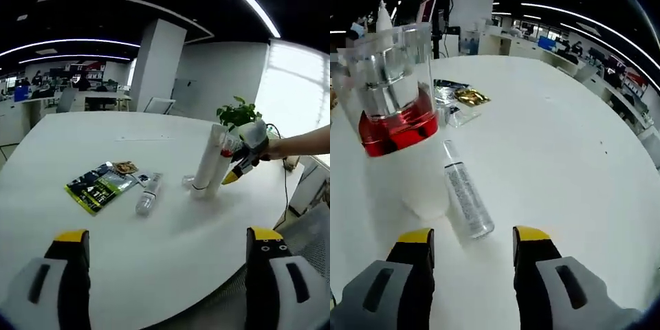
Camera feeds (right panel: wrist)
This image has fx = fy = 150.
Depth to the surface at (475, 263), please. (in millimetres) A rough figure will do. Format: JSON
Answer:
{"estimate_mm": 127}
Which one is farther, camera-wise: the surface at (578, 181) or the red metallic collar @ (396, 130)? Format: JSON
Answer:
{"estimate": "surface at (578, 181)"}
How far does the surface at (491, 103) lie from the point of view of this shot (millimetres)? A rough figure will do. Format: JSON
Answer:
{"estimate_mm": 300}
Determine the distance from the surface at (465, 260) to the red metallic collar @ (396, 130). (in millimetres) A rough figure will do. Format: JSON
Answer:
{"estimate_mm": 139}
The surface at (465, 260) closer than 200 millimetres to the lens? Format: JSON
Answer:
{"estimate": true}
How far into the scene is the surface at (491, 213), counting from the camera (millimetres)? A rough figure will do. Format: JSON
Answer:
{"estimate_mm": 163}
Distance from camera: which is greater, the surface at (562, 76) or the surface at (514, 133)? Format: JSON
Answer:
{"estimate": "surface at (562, 76)"}
